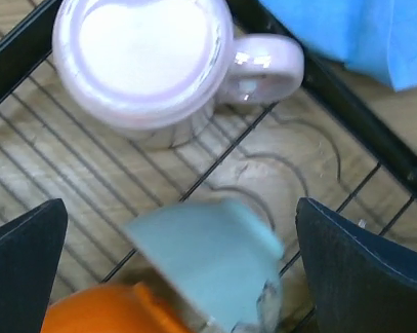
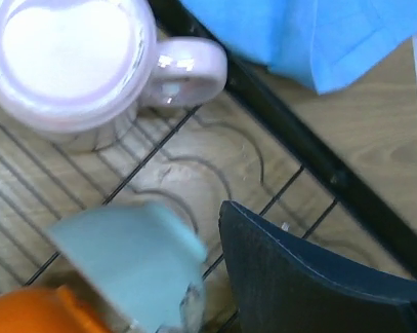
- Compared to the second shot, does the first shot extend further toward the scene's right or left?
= left
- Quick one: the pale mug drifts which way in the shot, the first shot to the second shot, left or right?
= left
